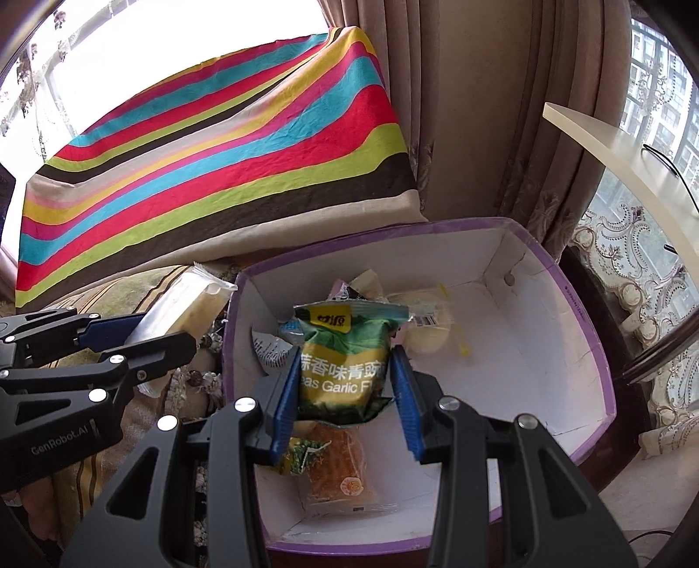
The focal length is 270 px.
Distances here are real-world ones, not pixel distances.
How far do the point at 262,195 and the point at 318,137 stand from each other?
122 millimetres

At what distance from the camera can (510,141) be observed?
645mm

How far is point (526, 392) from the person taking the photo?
0.830 feet

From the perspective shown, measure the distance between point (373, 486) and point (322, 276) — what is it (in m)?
0.224

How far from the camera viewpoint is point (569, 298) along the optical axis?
0.658ft

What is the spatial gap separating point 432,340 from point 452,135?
606 millimetres

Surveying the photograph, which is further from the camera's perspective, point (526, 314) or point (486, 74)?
point (486, 74)

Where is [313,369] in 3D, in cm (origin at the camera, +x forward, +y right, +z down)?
(10.6, -1.4, 3.4)

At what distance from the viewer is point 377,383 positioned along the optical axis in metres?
0.100

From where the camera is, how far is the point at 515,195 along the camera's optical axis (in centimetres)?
73.9

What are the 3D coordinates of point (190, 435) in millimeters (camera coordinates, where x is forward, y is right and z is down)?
(65, -50, 47)

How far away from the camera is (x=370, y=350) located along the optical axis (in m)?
0.109

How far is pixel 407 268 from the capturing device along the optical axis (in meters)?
0.302

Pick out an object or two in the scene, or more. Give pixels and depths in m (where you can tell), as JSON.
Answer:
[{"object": "pale shelf", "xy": [621, 148]}, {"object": "box", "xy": [590, 332]}, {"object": "cake packet", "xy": [183, 306], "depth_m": 0.126}, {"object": "green garlic pea bag", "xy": [345, 362], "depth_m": 0.110}]

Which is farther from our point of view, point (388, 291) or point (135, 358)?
point (388, 291)

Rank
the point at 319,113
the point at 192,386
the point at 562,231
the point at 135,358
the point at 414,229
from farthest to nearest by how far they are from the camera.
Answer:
1. the point at 562,231
2. the point at 319,113
3. the point at 414,229
4. the point at 192,386
5. the point at 135,358

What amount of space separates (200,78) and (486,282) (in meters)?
0.807

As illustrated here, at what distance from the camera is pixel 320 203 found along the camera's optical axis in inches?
9.81
